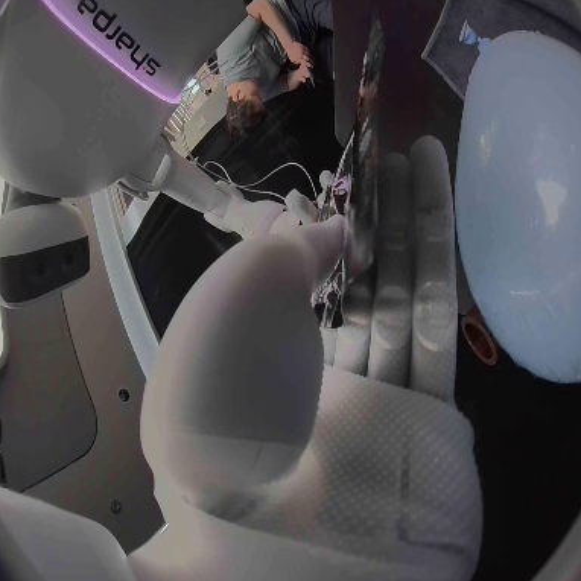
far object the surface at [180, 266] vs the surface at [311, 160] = the surface at [180, 266]
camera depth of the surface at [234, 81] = 0.77 m
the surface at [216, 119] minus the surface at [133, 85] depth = 1.29 m
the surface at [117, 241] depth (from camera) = 1.68 m
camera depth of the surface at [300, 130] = 1.26 m
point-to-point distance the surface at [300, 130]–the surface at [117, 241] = 2.00 m
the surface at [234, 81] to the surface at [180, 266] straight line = 1.19 m
